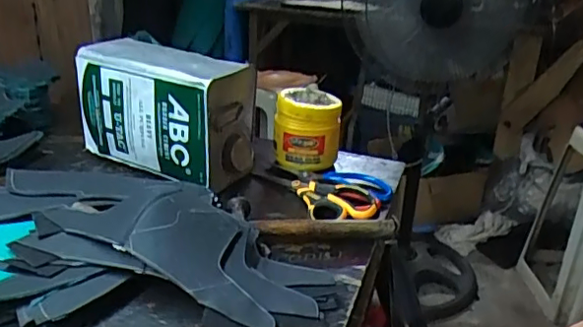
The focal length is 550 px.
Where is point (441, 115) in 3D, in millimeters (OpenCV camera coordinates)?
(402, -128, 1476)

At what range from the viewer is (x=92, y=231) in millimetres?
554

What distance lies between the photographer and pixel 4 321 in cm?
47.5

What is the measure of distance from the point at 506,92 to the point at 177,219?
1.58 m

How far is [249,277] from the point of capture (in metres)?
0.51

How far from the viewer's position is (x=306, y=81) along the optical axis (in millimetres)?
1788

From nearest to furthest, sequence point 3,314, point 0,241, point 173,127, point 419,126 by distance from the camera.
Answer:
point 3,314 → point 0,241 → point 173,127 → point 419,126

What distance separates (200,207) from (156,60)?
0.25 meters

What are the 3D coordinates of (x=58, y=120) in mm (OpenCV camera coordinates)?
(-390, -72, 923)

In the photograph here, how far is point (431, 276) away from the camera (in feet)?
5.65

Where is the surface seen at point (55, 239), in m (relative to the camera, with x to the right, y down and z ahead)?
(-0.240, 0.078, 0.561)

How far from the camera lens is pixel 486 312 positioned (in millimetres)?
1626

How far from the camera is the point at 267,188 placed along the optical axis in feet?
2.38

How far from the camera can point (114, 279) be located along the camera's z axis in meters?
0.51

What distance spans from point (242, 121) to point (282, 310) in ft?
1.06

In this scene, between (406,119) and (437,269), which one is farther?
(406,119)

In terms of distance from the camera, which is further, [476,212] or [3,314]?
[476,212]

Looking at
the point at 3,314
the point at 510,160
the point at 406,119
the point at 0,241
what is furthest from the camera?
the point at 406,119

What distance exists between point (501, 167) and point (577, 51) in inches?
17.26

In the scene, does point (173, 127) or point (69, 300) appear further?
point (173, 127)

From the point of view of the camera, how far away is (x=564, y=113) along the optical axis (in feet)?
5.71

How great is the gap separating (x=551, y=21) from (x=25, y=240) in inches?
66.17

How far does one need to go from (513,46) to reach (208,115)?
4.448ft
